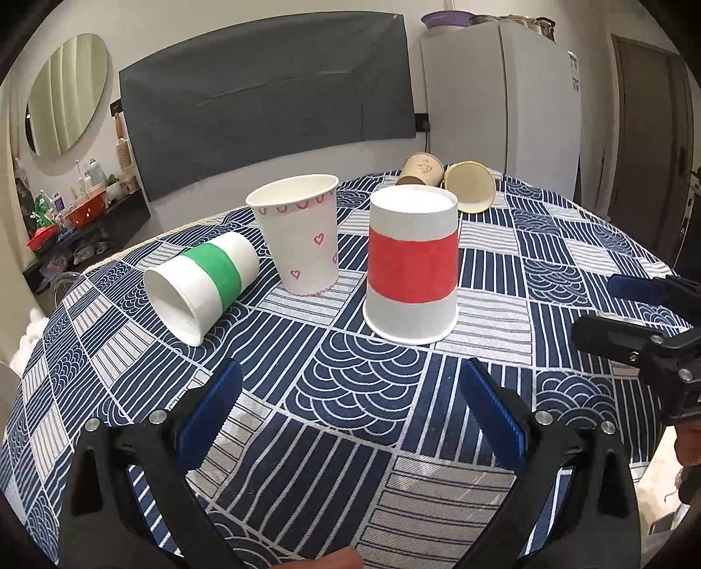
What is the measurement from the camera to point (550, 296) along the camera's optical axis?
19.7 cm

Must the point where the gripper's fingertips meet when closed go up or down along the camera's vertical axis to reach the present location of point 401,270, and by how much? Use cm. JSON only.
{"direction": "up", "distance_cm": 4.3}

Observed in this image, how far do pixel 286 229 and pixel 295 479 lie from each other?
161 mm

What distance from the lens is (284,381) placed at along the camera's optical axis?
164mm

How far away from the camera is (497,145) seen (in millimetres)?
697

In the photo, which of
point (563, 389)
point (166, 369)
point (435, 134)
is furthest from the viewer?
point (435, 134)

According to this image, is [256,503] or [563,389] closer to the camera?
[256,503]

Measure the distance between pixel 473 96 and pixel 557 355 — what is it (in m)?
0.936

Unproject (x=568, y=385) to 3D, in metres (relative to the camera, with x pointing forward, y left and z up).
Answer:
(0.126, -0.145, -0.067)

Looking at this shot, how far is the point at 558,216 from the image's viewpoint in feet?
1.050

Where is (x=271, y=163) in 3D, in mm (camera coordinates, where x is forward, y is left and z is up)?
(928, 300, 464)

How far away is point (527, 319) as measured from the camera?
178 mm

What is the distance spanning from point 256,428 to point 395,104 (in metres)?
1.176

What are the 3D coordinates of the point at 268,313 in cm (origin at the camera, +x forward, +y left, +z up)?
(22.0, 6.8, -2.3)

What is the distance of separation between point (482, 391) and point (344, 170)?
3.527 ft

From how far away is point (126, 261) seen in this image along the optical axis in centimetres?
35.5

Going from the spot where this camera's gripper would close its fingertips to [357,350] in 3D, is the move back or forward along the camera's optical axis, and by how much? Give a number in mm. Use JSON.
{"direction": "forward", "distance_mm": 50}

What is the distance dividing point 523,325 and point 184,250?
0.434m

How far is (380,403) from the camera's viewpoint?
0.479 feet

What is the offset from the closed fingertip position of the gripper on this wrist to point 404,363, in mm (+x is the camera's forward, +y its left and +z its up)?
(36, -35, -16)

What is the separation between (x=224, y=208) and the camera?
96.7 centimetres

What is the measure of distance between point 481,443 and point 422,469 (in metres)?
0.036

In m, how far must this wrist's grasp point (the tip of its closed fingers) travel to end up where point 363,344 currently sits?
0.055

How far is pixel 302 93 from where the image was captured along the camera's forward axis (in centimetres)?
80.4

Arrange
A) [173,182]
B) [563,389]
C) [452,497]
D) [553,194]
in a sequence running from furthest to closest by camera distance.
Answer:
[173,182] → [553,194] → [563,389] → [452,497]

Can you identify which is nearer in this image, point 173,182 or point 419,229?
point 419,229
